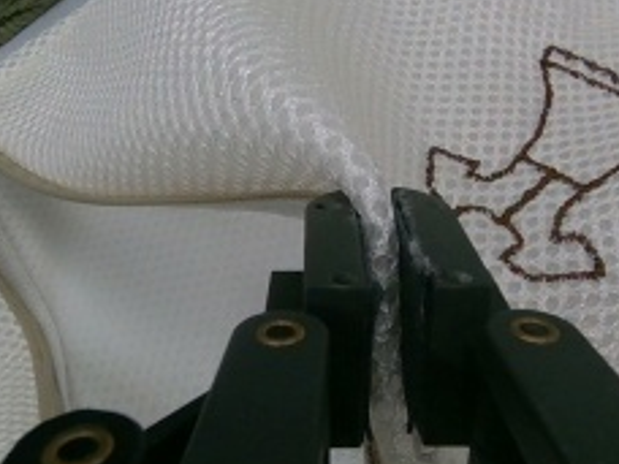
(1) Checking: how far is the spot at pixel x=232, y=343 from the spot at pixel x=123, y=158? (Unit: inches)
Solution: 4.4 inches
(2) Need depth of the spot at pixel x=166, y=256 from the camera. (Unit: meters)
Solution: 0.180 meters
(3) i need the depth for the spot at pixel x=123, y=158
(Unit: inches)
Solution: 6.7 inches
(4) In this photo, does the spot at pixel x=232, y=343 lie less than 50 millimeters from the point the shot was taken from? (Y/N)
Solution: N
